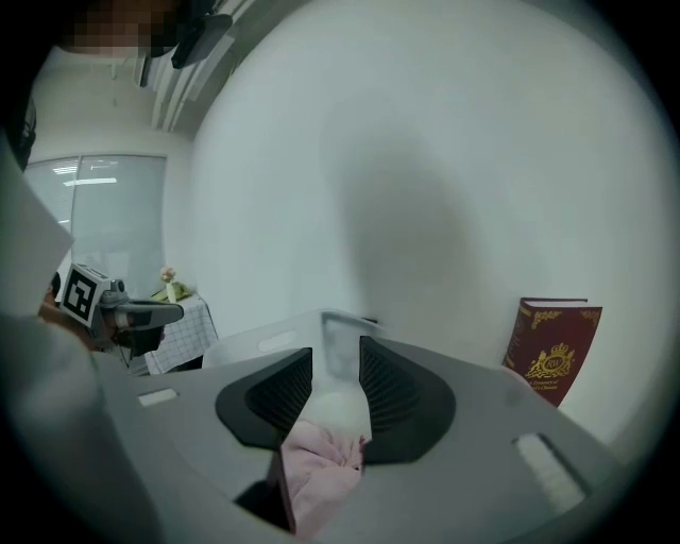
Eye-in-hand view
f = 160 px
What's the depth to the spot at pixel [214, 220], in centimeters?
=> About 73.3 centimeters.
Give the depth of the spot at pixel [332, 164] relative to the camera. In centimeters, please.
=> About 35.0 centimeters.
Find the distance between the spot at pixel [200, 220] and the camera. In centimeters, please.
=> About 85.9 centimeters.
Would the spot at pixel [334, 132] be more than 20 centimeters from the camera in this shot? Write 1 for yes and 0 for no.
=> 1
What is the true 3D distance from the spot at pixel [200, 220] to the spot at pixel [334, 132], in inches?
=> About 42.4 inches.
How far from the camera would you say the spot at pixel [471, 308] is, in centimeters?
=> About 25.7 centimeters.
